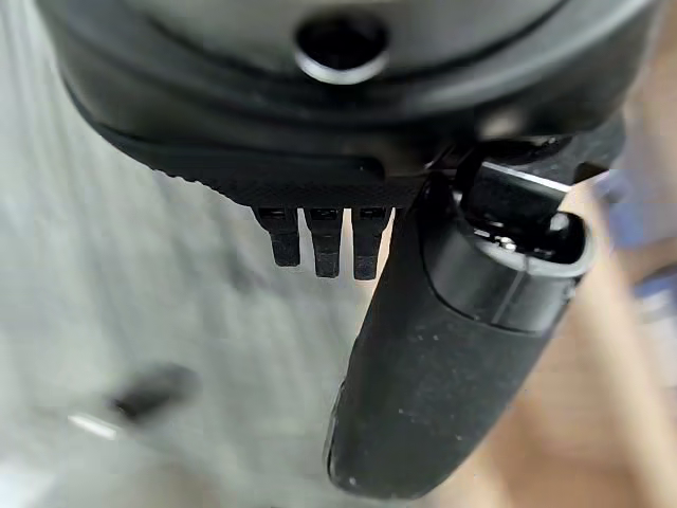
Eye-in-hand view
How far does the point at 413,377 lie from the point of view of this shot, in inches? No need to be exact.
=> Approx. 3 inches.
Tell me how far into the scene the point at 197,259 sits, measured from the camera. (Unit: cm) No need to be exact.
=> Approx. 57 centimeters.
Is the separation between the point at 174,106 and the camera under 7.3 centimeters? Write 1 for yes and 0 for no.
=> 1
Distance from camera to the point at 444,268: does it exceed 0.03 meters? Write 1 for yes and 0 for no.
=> 1
